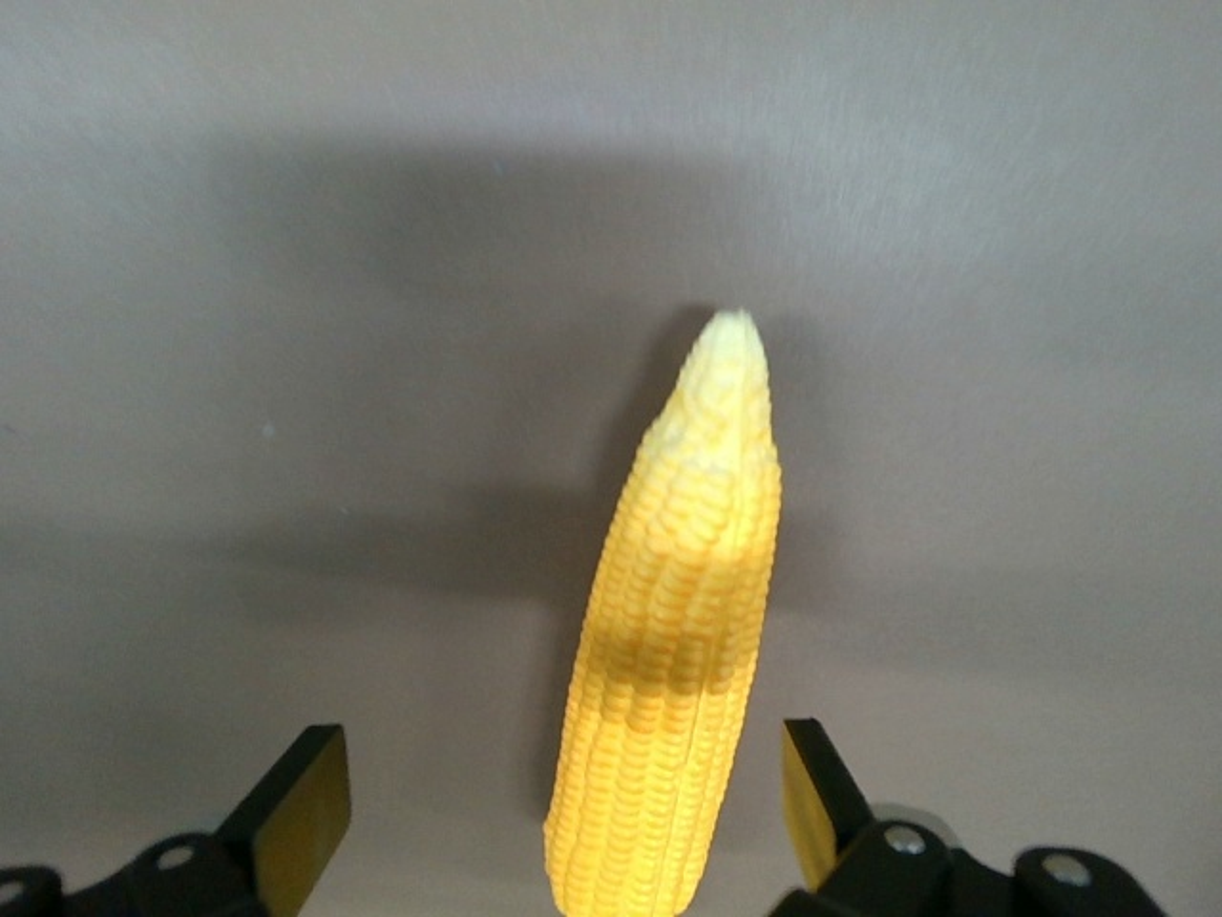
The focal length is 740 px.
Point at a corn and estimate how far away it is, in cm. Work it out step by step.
Position in the image: (669, 650)
Edge pixels: (590, 600), (758, 637)
Span in pixels = √((758 - 590)² + (637 - 600)²) = 172 px
True span ≈ 4.3 cm
Distance = focal length × true span / span in pixels = 740 × 4.3 / 172 = 18.5 cm
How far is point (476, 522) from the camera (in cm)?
21.4
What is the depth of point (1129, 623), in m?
0.207
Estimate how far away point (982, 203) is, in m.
0.172
